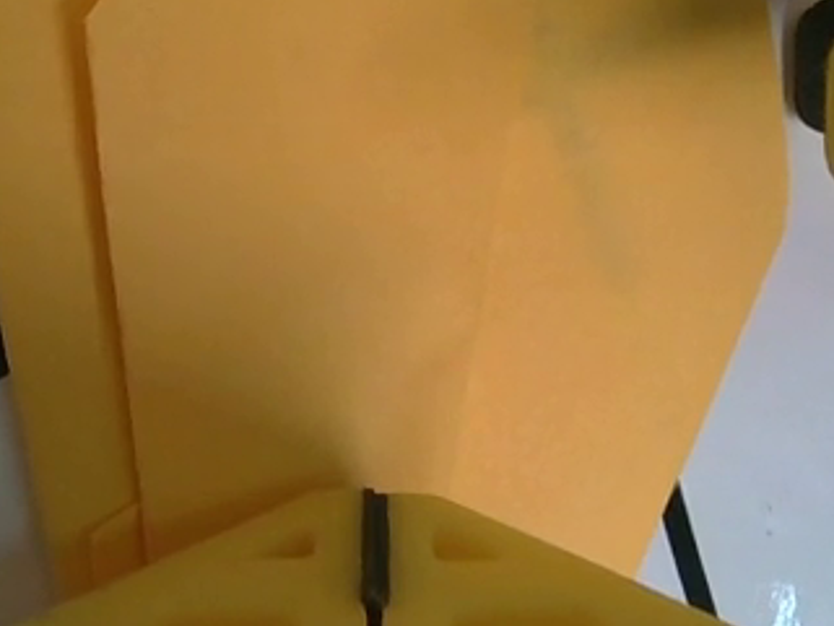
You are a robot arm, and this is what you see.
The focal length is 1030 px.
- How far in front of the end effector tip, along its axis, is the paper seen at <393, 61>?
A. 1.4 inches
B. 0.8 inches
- B
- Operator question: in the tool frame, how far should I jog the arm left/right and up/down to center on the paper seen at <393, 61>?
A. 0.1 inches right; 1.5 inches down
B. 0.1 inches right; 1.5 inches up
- B
